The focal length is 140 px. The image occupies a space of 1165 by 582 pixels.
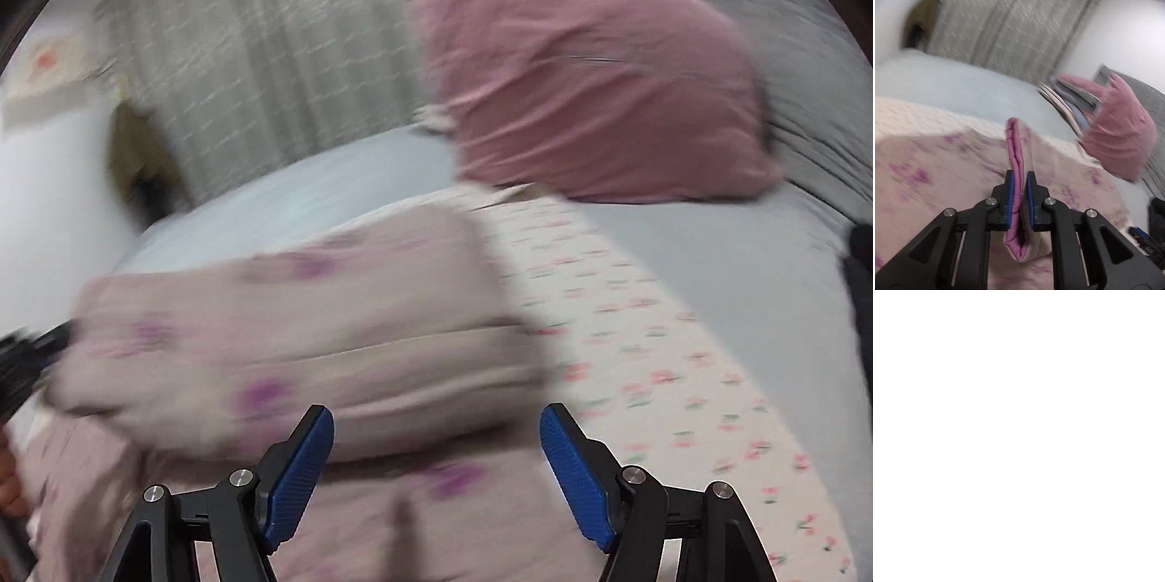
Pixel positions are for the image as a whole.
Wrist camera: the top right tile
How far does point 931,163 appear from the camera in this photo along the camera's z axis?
0.718 feet

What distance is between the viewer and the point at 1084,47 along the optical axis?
1584 mm

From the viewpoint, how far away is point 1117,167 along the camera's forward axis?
1.732 ft

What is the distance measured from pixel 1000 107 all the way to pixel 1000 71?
168.2 centimetres

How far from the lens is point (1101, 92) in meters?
0.582

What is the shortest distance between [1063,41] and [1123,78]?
1303 mm

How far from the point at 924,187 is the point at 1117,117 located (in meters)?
0.652

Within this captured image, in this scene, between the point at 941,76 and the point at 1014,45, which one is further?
the point at 1014,45

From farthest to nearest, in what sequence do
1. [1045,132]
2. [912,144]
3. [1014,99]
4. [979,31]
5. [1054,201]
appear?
[979,31] → [1014,99] → [1045,132] → [912,144] → [1054,201]

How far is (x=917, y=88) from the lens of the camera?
0.426m

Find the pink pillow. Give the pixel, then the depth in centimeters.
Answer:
(1118, 133), 46.6 centimeters

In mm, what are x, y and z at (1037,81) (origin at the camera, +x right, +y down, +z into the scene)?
(293, -1078, 2159)

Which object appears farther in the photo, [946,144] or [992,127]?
[992,127]

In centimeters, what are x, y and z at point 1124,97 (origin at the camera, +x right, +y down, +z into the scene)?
(43.2, -19.3, 42.1)

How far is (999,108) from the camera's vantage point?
1.839ft

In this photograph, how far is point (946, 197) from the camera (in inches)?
7.34

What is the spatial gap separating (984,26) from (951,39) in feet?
1.701

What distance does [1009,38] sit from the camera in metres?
1.561

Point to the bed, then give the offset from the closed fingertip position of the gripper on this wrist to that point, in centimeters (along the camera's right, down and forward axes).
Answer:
(958, 89), offset (-28.7, -29.2, 42.7)
